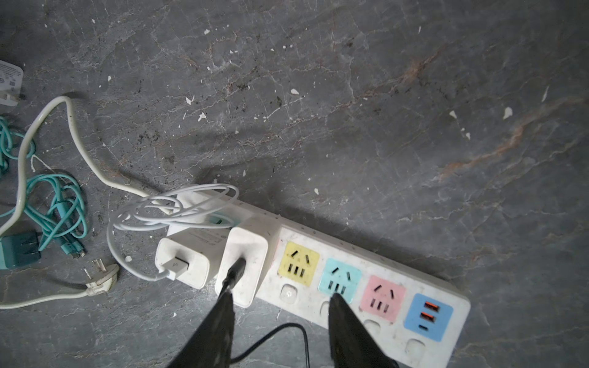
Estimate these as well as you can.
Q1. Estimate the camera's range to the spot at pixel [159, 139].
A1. 9.9 in

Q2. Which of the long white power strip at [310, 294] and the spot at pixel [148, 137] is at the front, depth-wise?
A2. The long white power strip at [310, 294]

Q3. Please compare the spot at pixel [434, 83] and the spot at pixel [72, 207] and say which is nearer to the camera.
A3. The spot at pixel [434, 83]

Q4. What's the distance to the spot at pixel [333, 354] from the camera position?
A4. 3.4 in

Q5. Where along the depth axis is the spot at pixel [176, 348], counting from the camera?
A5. 10.3 in

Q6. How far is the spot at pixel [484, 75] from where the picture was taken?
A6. 7.9 in

